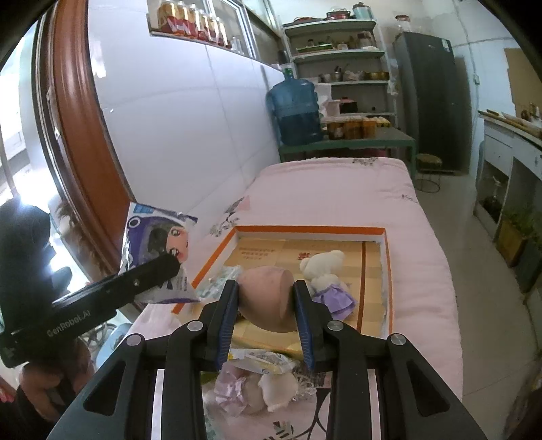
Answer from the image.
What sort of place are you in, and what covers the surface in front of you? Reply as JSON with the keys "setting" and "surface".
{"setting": "indoor room with shelves", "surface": "table with a pale pink cloth"}
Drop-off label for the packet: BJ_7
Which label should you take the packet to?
BJ_7
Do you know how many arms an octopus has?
Eight arms.
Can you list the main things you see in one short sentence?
I see black gripper arms, an orange-rimmed tray with soft items in it, a shiny packet, a big blue water bottle, shelves and a brown curtain.
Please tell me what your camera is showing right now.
Black robot gripper arms reach over a cloth-covered table holding a shallow tray of soft items, with a household room behind it.
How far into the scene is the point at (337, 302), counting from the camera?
about 231 mm
